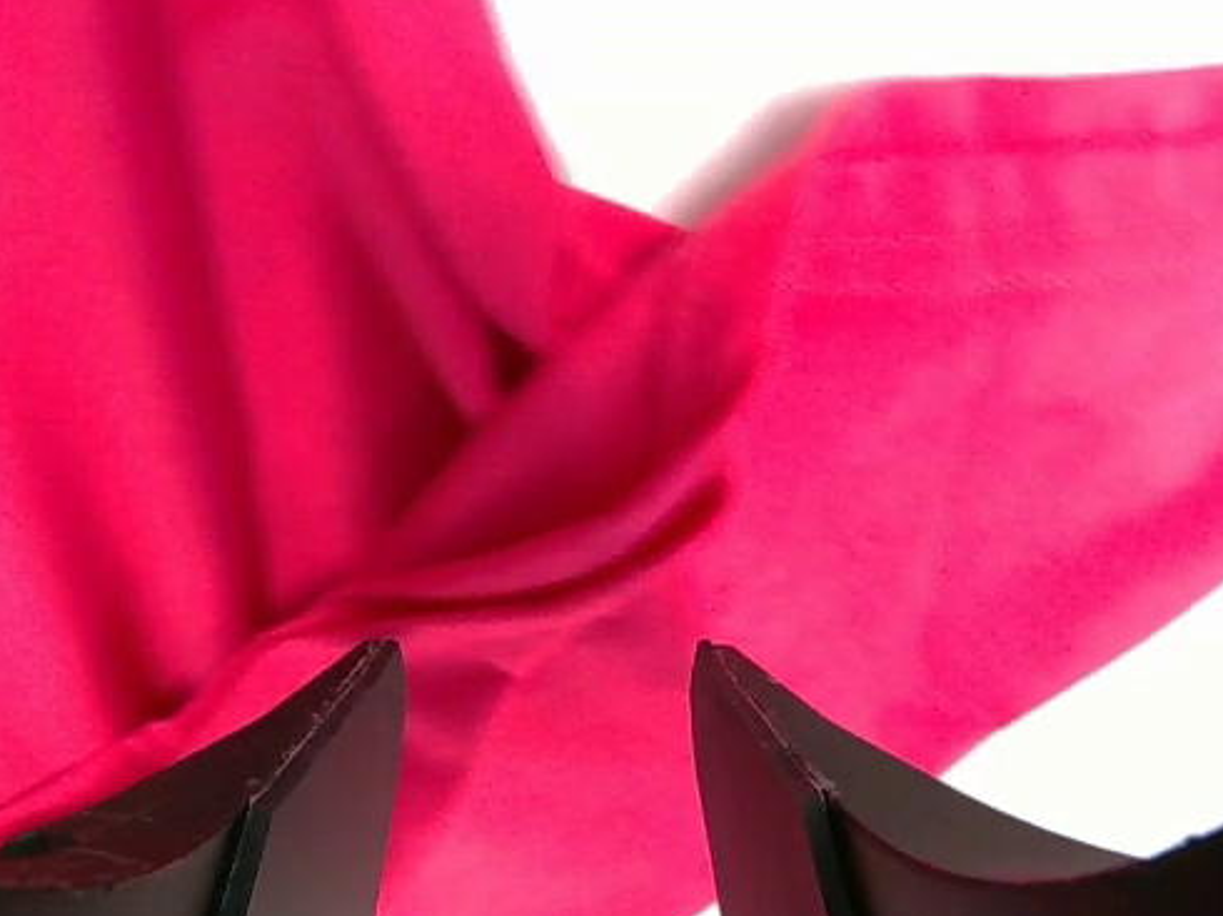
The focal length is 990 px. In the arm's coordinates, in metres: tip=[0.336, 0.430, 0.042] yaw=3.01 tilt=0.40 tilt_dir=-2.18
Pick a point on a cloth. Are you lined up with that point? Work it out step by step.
Cloth: at (205, 350)
Spot straight below the gripper: (517, 579)
Gap right in the image ≈ -0.046 m
Gap up in the image ≈ 0.042 m
Image right, in the arm's axes = (cos(yaw), sin(yaw)) = (cos(3.01), sin(3.01)) = (-0.991, 0.131)
Image up, in the arm's axes = (-sin(yaw), cos(yaw)) = (-0.131, -0.991)
Move = gap right × image right + gap up × image up = -0.046 × (-0.991, 0.131) + 0.042 × (-0.131, -0.991) = (0.040, -0.048) m
Goal = tip + move = (0.336, 0.430) + (0.040, -0.048) = (0.376, 0.382) m
Distance to move = √(0.040² + (-0.048)²) = 0.062 m
Lined up (within 0.02 m)? 0.062 ≥ 0.02, so no
